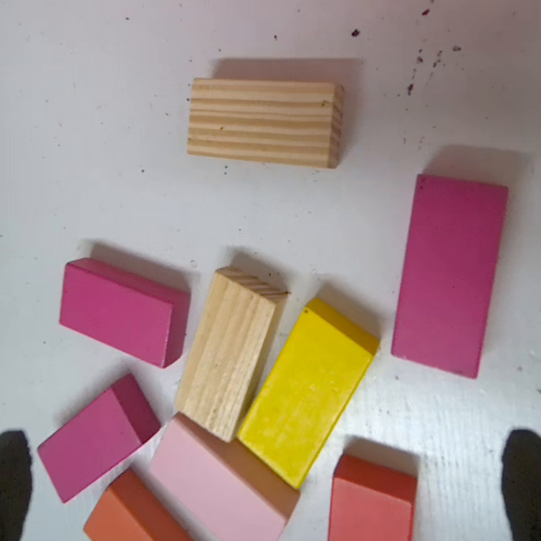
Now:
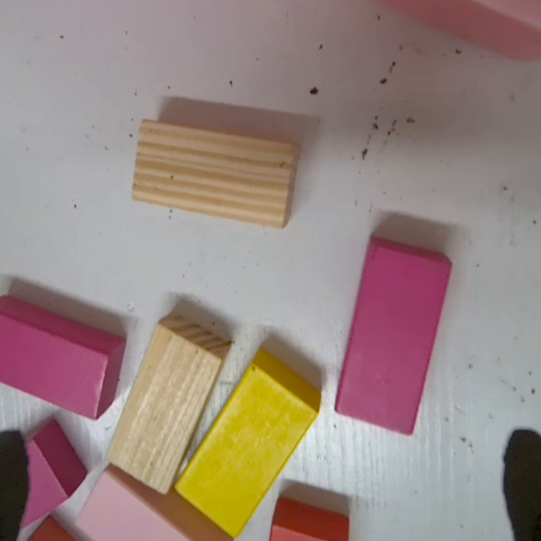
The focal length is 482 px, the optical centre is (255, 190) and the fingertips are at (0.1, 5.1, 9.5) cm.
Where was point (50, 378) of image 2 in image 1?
[124, 330]
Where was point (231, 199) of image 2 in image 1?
[277, 143]
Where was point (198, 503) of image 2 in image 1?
[259, 451]
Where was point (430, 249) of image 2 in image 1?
[482, 180]
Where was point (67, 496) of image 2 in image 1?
[141, 444]
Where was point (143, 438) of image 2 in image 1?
[206, 385]
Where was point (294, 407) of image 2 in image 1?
[349, 352]
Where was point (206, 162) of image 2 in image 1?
[252, 110]
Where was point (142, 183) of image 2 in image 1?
[195, 137]
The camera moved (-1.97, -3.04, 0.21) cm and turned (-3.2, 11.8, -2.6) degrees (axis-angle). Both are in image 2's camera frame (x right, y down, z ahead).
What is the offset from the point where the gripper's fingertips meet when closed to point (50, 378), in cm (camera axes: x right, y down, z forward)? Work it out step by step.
Same point in image 1: (124, 330)
Lens distortion: small
Corrected for the turn = (124, 330) rotated by (3.2, -11.8, 2.6) degrees = (6, 303)
Parallax in y = 303 − 378 = -75 px
Pixels from centre = 303 − 190 = 113 px
Depth = (focal length × move down − pixels from centre × move ahead) / parallax = (482 × (-3.04) − 113 × 0.21) / (-75) = (-1465.28 − 23.73) / (-75) = -1489.01 / (-75) = 19.9 cm
Right of the camera ≈ -8.5 cm
Down from the camera ≈ 7.3 cm
Offset = (right, down, depth) − fingertips = (-8.5, 7.3, 19.9) − (0.1, 5.1, 9.5) = (-8.6, 2.2, 10.4) cm
Would closing now pinch that exact spot? no
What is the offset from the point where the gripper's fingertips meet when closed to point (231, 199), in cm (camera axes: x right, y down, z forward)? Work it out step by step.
Same point in image 1: (277, 143)
Lens distortion: small
Corrected for the turn = (277, 143) rotated by (3.2, -11.8, 2.6) degrees = (180, 114)
Parallax in y = 114 − 199 = -85 px
Pixels from centre = 114 − 190 = -76 px
Depth = (focal length × move down − pixels from centre × move ahead) / parallax = (482 × (-3.04) − (-76) × 0.21) / (-85) = (-1465.28 − (-15.96)) / (-85) = -1449.32 / (-85) = 17.1 cm
Right of the camera = (x − centre x) × depth / focal length = (231 − 255) × 17.1 / 482 = -0.9 cm
Down from the camera = (y − centre y) × depth / focal length = (199 − 190) × 17.1 / 482 = 0.3 cm
Offset = (right, down, depth) − fingertips = (-0.9, 0.3, 17.1) − (0.1, 5.1, 9.5) = (-1.0, -4.8, 7.6) cm
Would closing now pinch that exact spot? no
